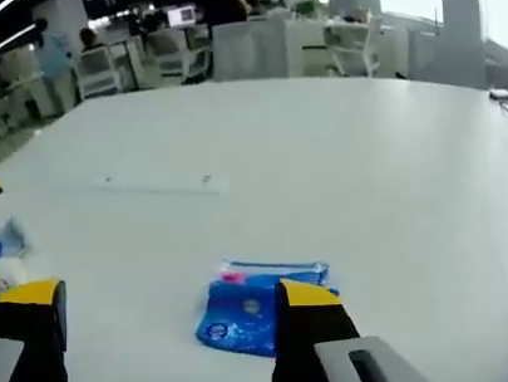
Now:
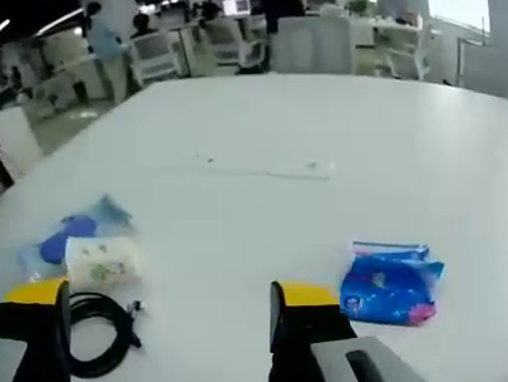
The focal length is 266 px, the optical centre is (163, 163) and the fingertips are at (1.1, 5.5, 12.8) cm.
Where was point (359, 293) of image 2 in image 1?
[228, 320]
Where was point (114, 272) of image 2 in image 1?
[1, 288]
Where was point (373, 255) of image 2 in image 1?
[243, 279]
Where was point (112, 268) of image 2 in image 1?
out of view
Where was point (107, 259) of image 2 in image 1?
out of view
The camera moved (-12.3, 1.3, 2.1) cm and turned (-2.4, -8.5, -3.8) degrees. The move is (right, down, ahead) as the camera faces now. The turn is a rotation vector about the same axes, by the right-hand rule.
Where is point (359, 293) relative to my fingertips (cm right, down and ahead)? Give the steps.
In image 1: (228, 320)
Lens distortion: too large to triangulate
Depth ~ 20.1 cm
Right of the camera ~ 20.9 cm
Down from the camera ~ 14.0 cm
From the fingertips = (right, down, depth) - fingertips = (20.9, 14.0, 20.1) - (1.1, 5.5, 12.8) = (19.8, 8.5, 7.3) cm
Between the fingers? no
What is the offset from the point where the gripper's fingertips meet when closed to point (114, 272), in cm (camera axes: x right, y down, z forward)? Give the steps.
In image 1: (1, 288)
Lens distortion: too large to triangulate
Depth ~ 29.4 cm
Right of the camera ~ -5.9 cm
Down from the camera ~ 13.0 cm
From the fingertips = (right, down, depth) - fingertips = (-5.9, 13.0, 29.4) - (1.1, 5.5, 12.8) = (-7.0, 7.5, 16.6) cm
Between the fingers? no
